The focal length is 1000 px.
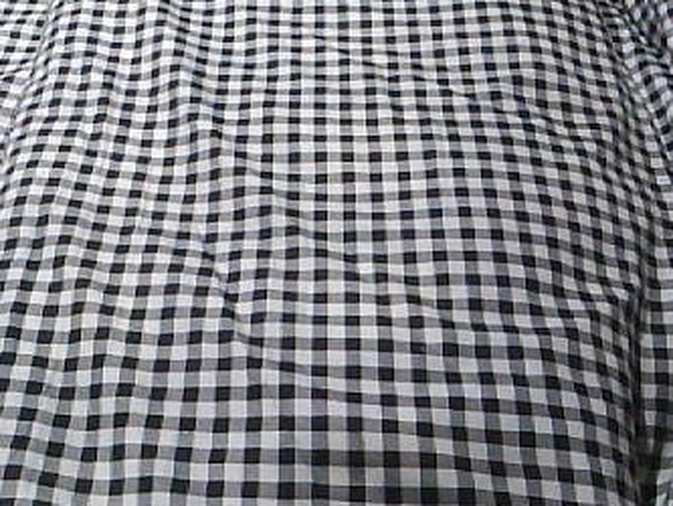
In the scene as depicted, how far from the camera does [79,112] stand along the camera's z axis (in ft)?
2.734

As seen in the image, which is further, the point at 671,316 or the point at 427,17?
the point at 427,17

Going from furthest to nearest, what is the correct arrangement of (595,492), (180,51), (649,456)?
(180,51), (649,456), (595,492)

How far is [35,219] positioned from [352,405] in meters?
0.288

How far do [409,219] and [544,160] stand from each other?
5.12 inches

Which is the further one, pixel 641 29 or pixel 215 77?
pixel 641 29

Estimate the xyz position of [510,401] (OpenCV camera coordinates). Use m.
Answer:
(0.110, 0.093, 0.632)

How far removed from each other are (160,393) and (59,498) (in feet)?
0.277

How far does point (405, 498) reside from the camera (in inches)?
23.26

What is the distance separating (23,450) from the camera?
0.517 metres

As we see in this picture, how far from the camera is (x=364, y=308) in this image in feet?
2.219

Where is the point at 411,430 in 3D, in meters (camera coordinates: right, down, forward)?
(0.046, 0.107, 0.614)

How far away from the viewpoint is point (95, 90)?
852 millimetres

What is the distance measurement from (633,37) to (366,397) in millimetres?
524

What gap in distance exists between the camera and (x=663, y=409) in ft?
2.325

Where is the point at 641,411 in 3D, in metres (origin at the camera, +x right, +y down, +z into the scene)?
(0.212, 0.110, 0.700)

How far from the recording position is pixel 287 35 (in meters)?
0.890

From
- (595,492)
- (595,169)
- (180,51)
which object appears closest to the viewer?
(595,492)

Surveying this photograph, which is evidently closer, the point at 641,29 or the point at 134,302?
the point at 134,302

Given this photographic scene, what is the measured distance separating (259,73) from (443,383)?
34.8 cm

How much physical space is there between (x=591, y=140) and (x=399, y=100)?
0.161 meters

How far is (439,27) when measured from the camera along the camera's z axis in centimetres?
88.7

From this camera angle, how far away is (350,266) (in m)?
0.704
